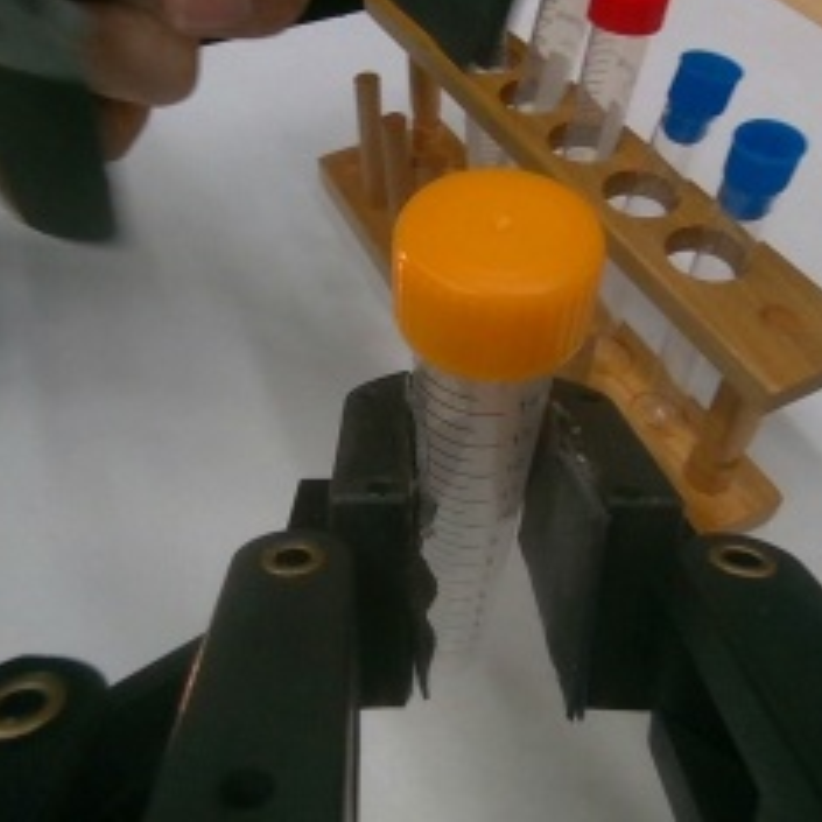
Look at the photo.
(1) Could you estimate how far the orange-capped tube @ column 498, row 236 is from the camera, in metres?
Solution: 0.060 metres.
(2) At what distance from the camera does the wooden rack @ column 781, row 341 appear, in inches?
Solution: 7.3 inches.
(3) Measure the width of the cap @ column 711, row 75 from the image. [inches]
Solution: 0.6 inches.
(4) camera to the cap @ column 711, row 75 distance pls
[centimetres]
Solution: 19.0 centimetres.
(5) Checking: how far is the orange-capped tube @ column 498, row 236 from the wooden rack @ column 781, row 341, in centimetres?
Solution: 15.1 centimetres.
